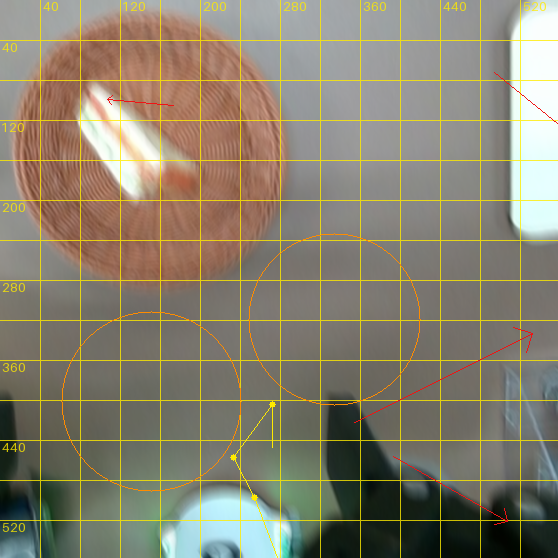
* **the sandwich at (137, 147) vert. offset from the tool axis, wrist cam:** 7.8 cm up
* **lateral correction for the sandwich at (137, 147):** Left
